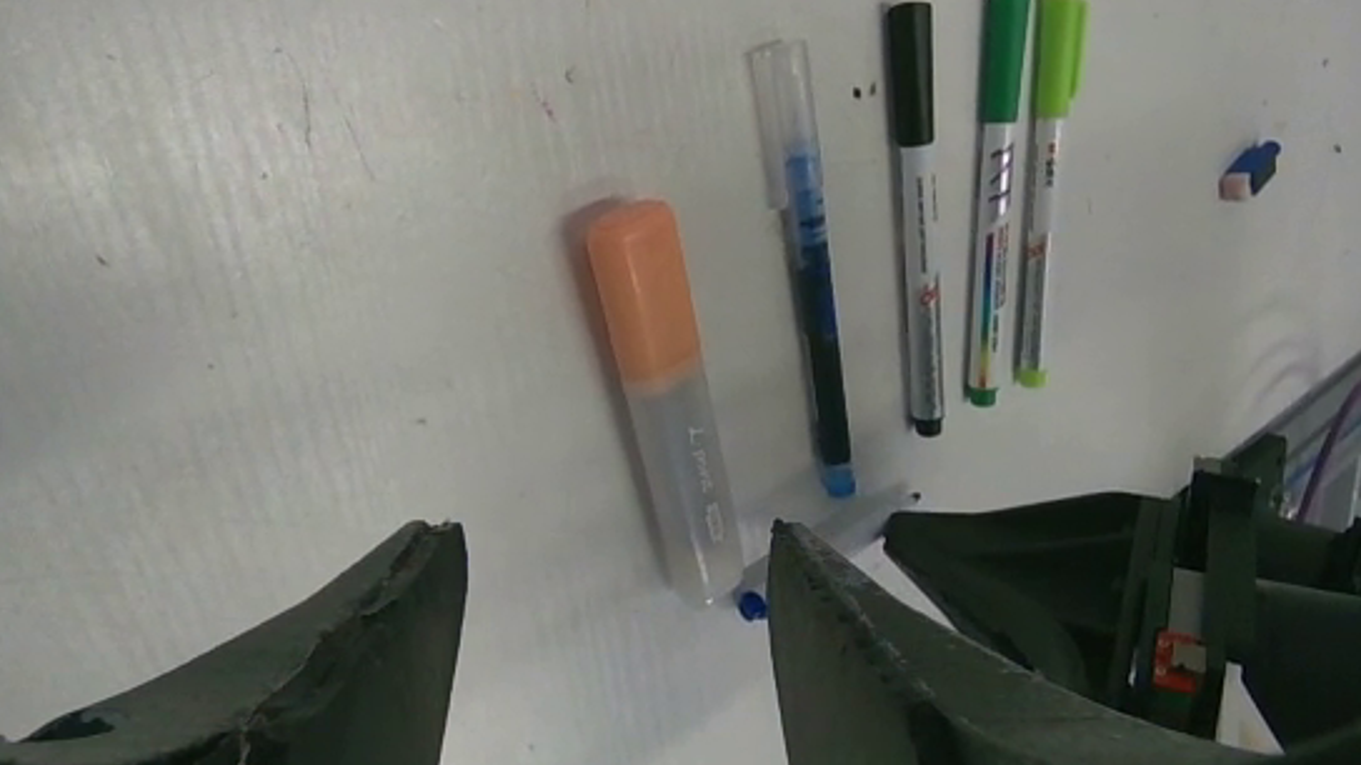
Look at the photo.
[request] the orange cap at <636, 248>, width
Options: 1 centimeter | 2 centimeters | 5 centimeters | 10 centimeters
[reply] 2 centimeters
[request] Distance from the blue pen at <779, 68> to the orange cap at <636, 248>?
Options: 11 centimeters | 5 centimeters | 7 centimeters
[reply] 7 centimeters
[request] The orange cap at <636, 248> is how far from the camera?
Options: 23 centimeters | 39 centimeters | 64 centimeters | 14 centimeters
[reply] 23 centimeters
